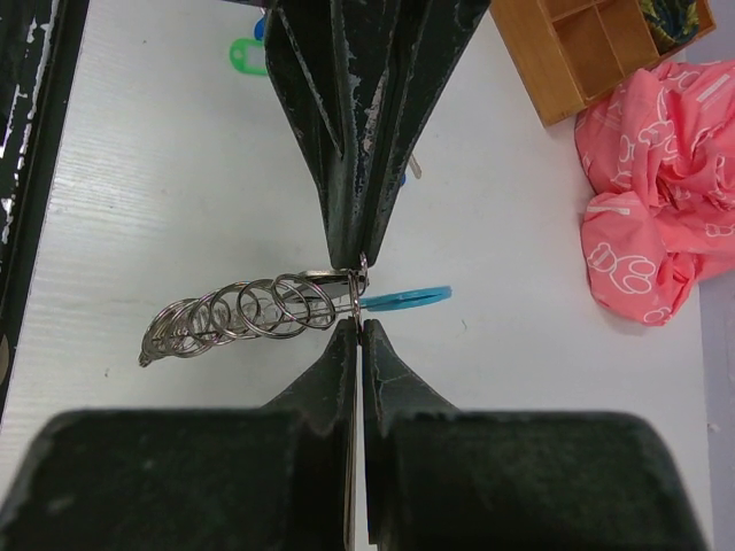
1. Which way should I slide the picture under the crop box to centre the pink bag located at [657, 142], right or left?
left
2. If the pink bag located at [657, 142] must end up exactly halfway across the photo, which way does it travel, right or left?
left
